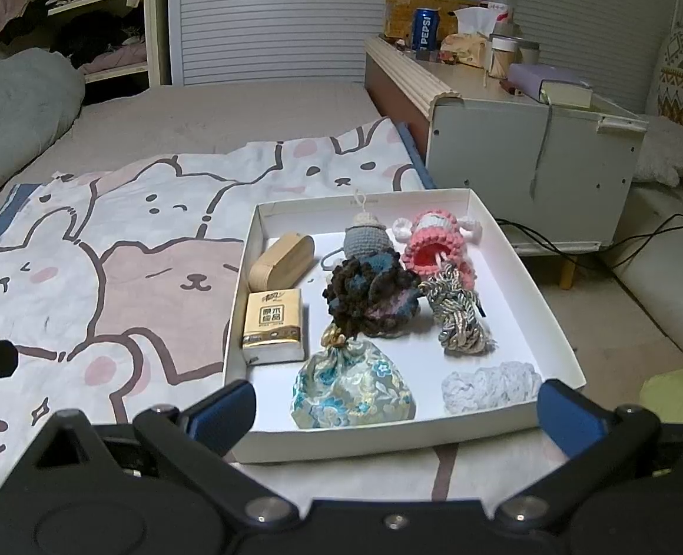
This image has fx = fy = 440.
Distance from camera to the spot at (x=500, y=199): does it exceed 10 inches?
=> yes
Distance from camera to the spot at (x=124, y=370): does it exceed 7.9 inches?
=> yes
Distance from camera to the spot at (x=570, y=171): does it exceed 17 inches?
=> yes
